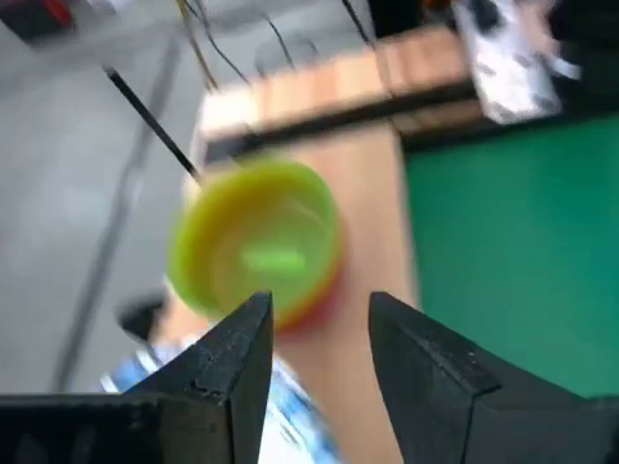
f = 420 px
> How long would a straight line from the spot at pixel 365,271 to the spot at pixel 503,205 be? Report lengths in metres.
0.132 meters
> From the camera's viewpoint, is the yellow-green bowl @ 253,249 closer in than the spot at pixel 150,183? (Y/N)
Y
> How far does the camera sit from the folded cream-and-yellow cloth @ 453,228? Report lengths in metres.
can't see any folded cream-and-yellow cloth
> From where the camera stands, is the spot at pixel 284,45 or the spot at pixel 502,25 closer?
the spot at pixel 502,25
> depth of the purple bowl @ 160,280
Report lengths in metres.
not in frame
